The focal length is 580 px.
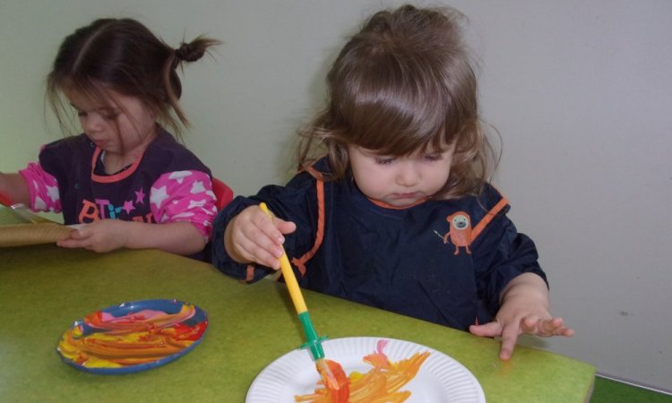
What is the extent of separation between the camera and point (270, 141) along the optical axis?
198cm

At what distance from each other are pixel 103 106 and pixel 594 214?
121 centimetres

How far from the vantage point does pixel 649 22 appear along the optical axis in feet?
4.27

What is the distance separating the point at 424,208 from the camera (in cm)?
97

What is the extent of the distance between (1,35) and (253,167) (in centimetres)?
126

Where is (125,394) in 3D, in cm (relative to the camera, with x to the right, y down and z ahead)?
(-21, 20, 59)

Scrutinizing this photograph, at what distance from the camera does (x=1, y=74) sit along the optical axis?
2.45 m

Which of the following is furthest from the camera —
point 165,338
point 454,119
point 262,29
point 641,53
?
point 262,29

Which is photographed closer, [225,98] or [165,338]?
[165,338]

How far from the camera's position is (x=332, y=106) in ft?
2.89

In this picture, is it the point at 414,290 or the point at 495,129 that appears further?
the point at 495,129

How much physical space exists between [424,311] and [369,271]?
11 cm

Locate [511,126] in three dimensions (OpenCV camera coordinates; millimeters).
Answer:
(459, -196, 1514)

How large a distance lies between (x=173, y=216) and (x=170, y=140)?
0.21m

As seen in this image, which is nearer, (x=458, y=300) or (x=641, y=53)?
(x=458, y=300)

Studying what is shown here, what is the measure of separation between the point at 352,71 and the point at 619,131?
2.82ft

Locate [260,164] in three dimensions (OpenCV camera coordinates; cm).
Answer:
(-27, -13, 203)

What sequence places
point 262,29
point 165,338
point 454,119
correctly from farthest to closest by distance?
point 262,29 > point 454,119 > point 165,338

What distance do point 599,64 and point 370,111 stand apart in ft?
2.75

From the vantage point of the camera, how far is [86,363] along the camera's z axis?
62 cm

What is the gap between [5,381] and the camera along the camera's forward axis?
612 millimetres

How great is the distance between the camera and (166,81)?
1.26 metres

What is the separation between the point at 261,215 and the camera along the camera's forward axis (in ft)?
2.43
